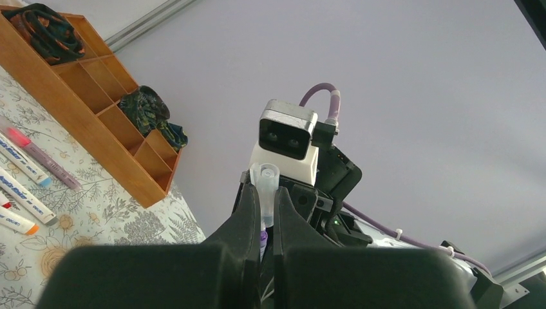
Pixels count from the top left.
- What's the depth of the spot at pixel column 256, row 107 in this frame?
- It's roughly 73.8 centimeters from the lens.
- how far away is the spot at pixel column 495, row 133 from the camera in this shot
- Around 68.8 centimeters.
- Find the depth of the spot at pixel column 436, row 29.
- I'd estimate 69.9 centimeters.
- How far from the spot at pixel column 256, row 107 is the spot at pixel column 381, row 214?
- Estimated: 42.9 centimeters.
